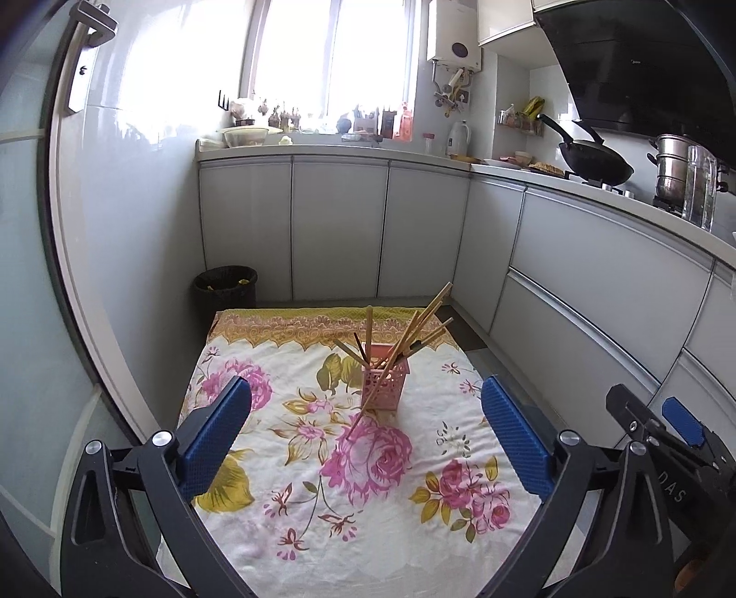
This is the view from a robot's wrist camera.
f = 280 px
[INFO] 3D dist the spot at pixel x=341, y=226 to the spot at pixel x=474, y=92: 52.3 inches
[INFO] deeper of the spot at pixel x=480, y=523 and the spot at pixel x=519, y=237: the spot at pixel x=519, y=237
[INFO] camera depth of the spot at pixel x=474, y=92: 54.4 inches
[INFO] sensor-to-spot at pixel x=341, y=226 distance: 46.5 inches
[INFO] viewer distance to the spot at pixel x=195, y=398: 17.4 inches
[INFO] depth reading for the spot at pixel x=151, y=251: 24.2 inches
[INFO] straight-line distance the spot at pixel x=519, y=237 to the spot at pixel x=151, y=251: 47.8 inches
